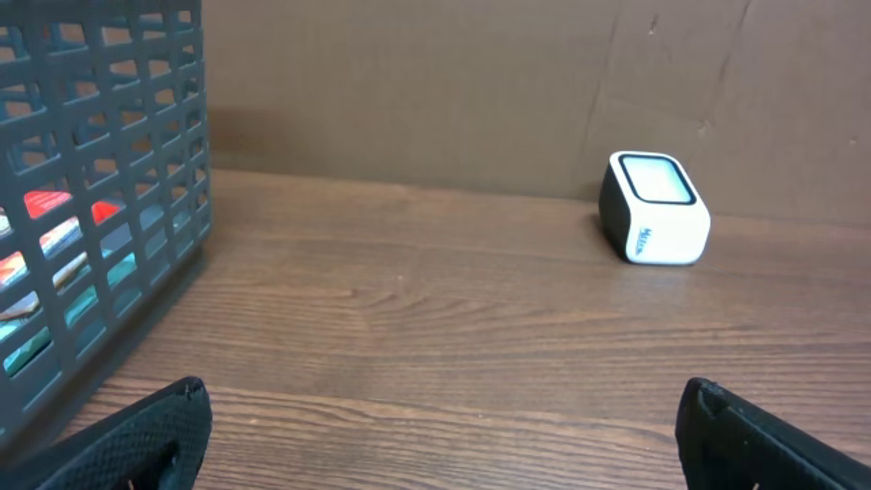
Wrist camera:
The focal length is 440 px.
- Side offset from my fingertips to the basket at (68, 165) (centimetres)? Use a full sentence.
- To line the gripper up with the basket, it needs to move 19.0 cm left.
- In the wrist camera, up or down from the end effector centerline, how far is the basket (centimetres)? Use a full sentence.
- In the tool frame, the up-or-down offset from the tool line to the basket is 1.1 cm up.
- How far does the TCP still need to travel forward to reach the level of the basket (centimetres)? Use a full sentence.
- Along the tool axis, the basket sits beyond the tool tip by 15.0 cm.
